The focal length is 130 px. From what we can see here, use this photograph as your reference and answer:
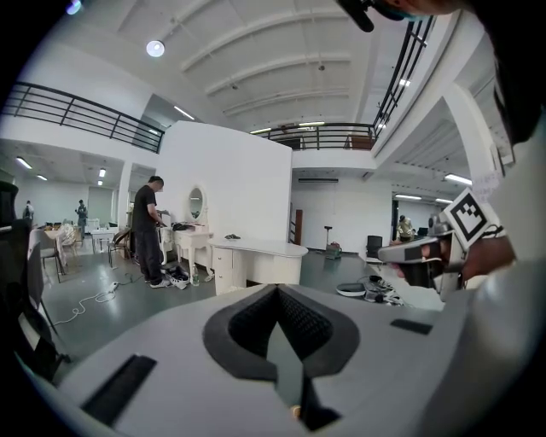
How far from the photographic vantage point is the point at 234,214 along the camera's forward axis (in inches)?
74.63

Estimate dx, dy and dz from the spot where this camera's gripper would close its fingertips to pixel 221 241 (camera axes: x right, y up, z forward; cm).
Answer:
(-64.5, -21.5, 129.3)

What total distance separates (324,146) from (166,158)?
4.326m

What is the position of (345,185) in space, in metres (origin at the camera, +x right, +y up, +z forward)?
(2.264, 1.086, 3.835)

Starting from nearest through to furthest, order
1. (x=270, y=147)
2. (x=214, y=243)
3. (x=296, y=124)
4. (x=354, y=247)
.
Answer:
(x=214, y=243)
(x=270, y=147)
(x=354, y=247)
(x=296, y=124)

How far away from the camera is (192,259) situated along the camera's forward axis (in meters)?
1.640

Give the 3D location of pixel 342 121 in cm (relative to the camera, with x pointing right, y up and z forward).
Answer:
(304.0, 449.6, 471.0)

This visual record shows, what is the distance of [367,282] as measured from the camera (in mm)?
1871

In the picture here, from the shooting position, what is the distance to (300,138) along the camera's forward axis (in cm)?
323.6

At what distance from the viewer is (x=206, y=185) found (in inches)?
82.71

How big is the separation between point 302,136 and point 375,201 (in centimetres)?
304.8

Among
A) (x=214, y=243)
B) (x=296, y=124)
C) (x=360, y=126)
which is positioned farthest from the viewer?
(x=296, y=124)

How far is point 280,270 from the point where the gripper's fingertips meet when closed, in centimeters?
121.2

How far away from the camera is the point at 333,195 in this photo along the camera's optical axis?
156.22 inches

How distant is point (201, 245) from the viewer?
72.15 inches

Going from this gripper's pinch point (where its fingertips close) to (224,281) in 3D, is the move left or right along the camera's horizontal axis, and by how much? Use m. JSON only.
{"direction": "left", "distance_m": 0.603}

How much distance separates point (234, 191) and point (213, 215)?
559mm

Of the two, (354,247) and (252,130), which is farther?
(252,130)

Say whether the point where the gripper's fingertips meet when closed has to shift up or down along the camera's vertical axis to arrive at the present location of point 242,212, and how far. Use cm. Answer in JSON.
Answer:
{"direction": "up", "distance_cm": 15.2}

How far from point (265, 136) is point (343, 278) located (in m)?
4.400

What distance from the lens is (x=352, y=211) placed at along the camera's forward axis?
378.3 centimetres

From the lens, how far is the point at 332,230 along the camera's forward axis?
4.019 metres

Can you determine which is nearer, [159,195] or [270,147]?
[270,147]

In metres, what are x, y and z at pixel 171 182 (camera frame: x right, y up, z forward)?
(-2.526, 0.878, 2.509)

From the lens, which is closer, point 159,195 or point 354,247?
point 159,195

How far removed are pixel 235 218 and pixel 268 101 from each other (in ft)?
18.817

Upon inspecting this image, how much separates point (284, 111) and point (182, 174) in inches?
215.90
